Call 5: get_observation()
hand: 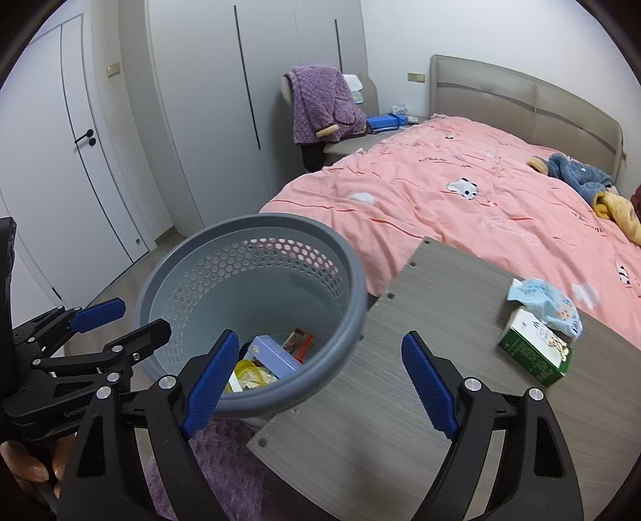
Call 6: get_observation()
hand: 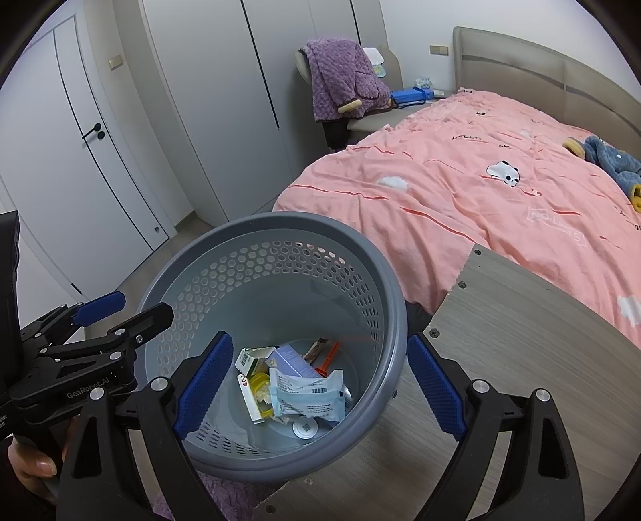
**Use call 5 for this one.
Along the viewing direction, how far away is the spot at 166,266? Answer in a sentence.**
The distance between the lens and the spot at 166,266 is 277 mm.

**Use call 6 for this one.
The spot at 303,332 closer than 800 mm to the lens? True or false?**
True.

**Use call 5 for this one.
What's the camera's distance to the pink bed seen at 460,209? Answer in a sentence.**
In camera coordinates, the pink bed seen at 460,209 has a depth of 492 mm.

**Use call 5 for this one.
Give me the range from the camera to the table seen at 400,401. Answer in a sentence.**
From where the picture was taken, the table seen at 400,401 is about 166 mm away.

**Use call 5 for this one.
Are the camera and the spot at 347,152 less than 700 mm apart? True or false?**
False.

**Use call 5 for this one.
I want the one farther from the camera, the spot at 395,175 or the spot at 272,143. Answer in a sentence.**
Between the spot at 395,175 and the spot at 272,143, the object deeper in the scene is the spot at 272,143.

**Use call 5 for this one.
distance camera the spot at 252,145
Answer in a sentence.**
The distance from the camera to the spot at 252,145 comes out to 1287 mm.

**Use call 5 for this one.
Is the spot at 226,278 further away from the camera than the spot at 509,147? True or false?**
False.

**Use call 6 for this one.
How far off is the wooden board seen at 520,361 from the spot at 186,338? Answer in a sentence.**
The wooden board seen at 520,361 lies at a distance from the spot at 186,338 of about 354 mm.

